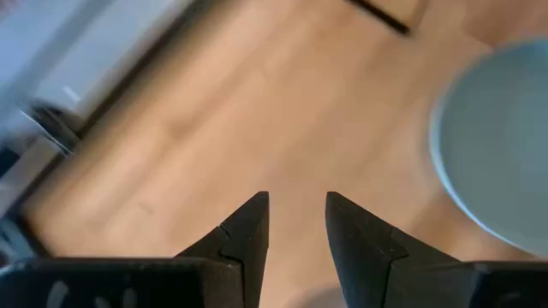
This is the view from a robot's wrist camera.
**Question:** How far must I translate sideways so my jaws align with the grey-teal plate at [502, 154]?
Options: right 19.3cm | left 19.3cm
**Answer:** right 19.3cm

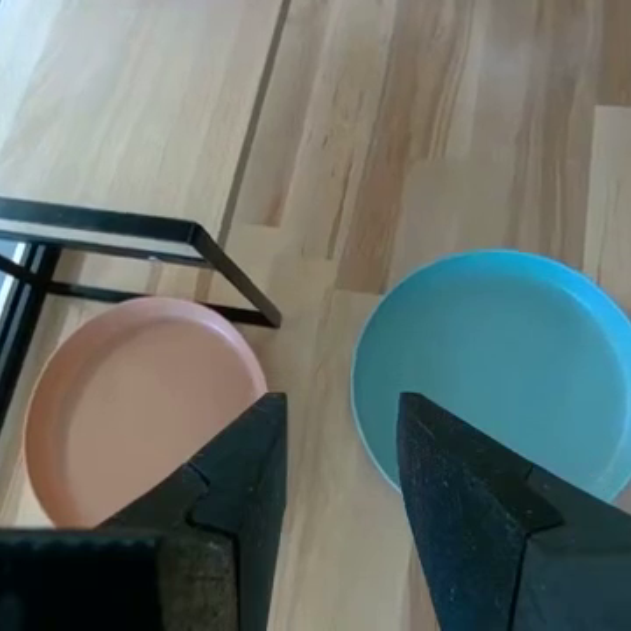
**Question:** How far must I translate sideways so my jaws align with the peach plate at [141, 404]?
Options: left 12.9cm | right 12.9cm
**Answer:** left 12.9cm

